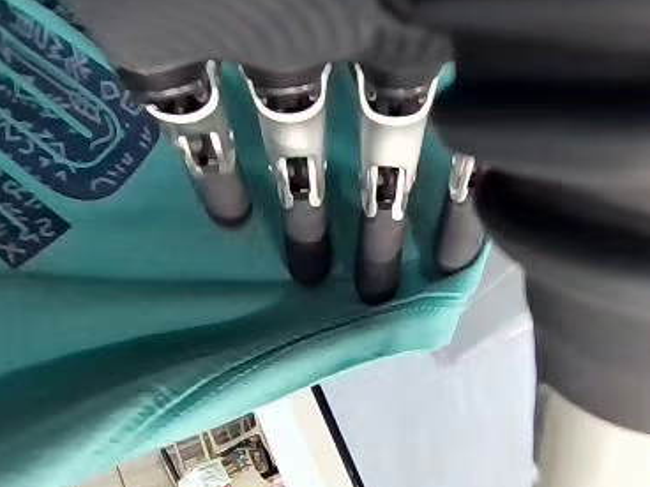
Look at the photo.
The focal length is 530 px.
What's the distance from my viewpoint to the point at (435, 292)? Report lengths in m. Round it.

0.13 m

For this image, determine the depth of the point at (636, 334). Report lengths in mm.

63 mm

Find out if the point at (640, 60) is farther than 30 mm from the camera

yep

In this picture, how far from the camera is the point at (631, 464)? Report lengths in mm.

80 mm

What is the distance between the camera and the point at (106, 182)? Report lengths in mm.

154 mm

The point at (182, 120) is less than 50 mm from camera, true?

nope

